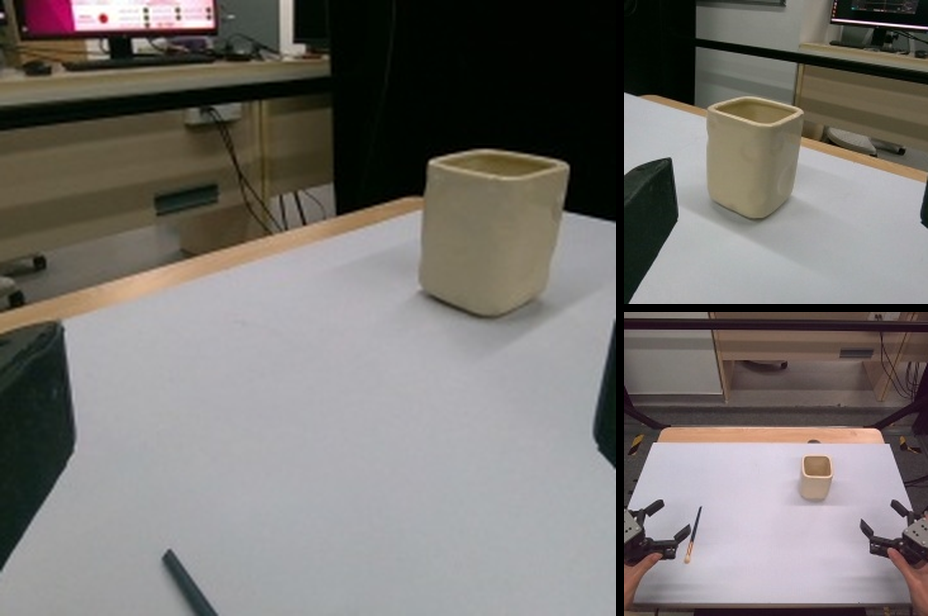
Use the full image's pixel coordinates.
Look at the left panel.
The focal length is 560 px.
the surface at x=578, y=240 camera range (centimetres): 58
camera depth of the cup at pixel x=497, y=232 (centimetres): 39
the surface at x=293, y=62 camera depth (centimetres): 149
closer to camera (the surface at x=88, y=170 vs the surface at x=529, y=227): surface at x=529, y=227
the surface at x=41, y=550 z-depth (centimetres): 23
closer one (the surface at x=118, y=293, the surface at x=139, y=511): surface at x=139, y=511
